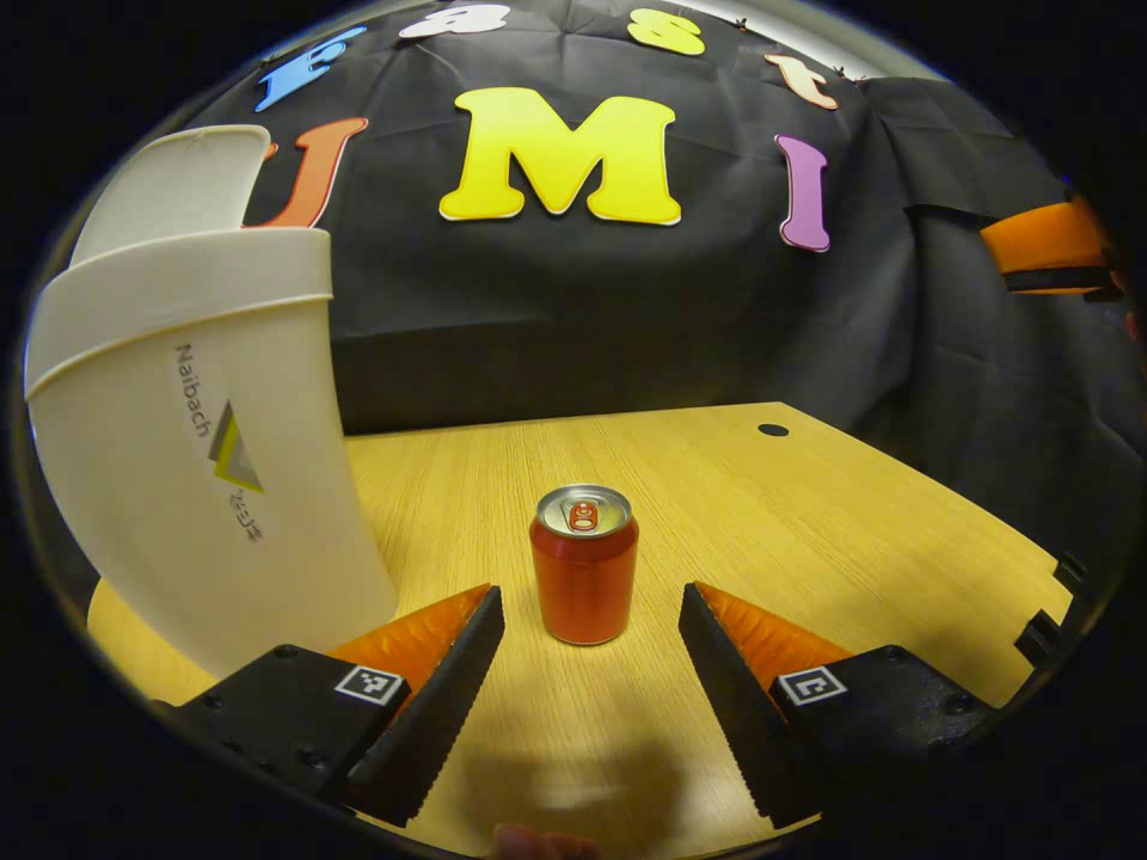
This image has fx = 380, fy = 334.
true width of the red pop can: 5.3 cm
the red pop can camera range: 18.4 cm
